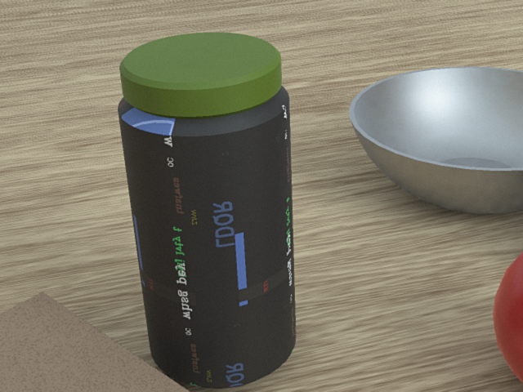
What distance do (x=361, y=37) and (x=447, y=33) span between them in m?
0.09

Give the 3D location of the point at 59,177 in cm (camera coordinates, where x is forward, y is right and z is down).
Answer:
(59.1, -14.4, -1.3)

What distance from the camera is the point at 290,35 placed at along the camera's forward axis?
2.803ft

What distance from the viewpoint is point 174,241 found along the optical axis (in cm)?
34.8

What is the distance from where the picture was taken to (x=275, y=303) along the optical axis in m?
0.38

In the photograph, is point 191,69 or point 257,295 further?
point 257,295

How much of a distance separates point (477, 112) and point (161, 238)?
327 millimetres

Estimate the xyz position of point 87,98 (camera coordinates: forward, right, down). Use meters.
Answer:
(0.724, -0.152, -0.085)

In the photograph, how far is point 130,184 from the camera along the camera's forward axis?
356mm

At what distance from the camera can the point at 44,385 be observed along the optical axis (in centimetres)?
36.6

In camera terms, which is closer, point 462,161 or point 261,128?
point 261,128

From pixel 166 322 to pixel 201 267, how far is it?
0.04m

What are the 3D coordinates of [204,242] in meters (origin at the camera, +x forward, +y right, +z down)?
(0.345, -0.024, 0.019)

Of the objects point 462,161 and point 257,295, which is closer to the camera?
point 257,295

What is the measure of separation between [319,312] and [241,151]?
0.14m

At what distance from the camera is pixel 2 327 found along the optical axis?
1.330 ft

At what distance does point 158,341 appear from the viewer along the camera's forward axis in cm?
38.6

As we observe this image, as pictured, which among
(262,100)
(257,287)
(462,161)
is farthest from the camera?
(462,161)

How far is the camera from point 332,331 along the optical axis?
0.42 meters

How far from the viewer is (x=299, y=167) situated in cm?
58.9

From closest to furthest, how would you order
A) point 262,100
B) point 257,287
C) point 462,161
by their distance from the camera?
point 262,100 → point 257,287 → point 462,161

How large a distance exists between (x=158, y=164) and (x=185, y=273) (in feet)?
0.17

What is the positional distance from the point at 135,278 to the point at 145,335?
5.3 cm
